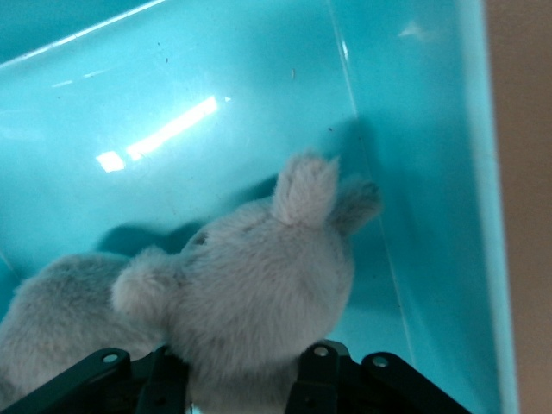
Vertical misalignment, gripper frame, to the blue container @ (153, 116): how much and which way in inches? Tell me briefly.
4.3 inches up relative to the gripper axis.
How much further along its pointing direction must the tool tip go to reach the level of the blue container in inches? Tell me briefly.
Roughly 0.3 inches ahead of the tips.
Exercise: find the lateral displacement from the fingertips to the blue container. Measure in inches. Tell me briefly.
My estimate is 2.0 inches left.
quick one: wrist camera frame, up or down for the fingers to point at the plush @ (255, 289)
Tell me briefly.
It's up.
